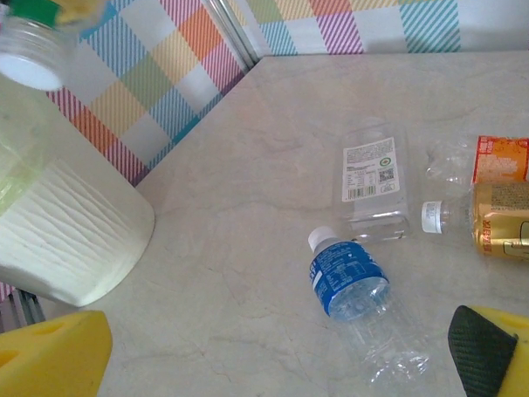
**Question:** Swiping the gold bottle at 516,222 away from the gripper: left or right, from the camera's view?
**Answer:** right

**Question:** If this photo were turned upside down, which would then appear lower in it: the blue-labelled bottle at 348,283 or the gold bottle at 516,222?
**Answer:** the gold bottle

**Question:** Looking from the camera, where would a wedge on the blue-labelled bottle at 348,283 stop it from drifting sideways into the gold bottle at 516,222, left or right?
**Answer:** right

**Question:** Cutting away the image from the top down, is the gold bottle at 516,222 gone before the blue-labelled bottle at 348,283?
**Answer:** yes

